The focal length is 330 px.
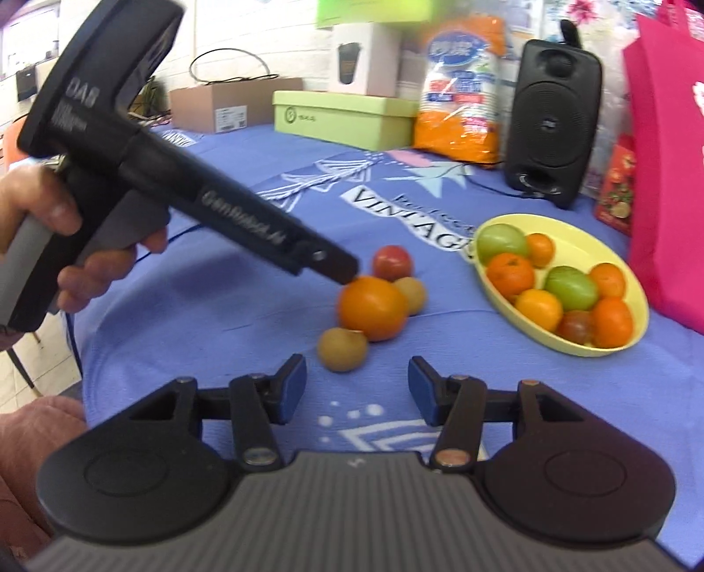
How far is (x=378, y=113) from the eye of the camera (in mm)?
458

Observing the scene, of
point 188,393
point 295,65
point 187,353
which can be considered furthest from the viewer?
point 295,65

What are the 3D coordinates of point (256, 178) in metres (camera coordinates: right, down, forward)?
(-0.130, -0.141, 0.402)

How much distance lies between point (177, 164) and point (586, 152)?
0.44 m

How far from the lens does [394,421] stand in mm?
153

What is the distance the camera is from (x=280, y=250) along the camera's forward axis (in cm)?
13.6

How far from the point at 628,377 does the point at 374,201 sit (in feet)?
0.99

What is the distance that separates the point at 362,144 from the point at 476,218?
25.9 cm

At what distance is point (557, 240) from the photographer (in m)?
0.30

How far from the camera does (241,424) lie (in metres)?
0.07

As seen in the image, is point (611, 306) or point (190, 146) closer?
point (611, 306)

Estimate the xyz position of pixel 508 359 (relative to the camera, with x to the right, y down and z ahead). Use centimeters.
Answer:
(9.8, 4.7, 19.0)

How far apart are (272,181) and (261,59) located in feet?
2.18

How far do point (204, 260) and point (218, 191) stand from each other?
0.562ft

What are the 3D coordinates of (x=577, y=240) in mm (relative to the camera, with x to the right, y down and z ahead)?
(241, -49, 294)

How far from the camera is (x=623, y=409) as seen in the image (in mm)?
150

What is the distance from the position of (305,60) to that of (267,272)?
70.9cm

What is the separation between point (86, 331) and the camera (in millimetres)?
191

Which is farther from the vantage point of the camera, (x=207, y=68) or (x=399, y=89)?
(x=207, y=68)

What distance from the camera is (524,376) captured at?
178mm

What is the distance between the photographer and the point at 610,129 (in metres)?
0.36

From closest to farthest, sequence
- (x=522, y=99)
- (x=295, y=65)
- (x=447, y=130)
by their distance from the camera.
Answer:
(x=522, y=99) → (x=447, y=130) → (x=295, y=65)
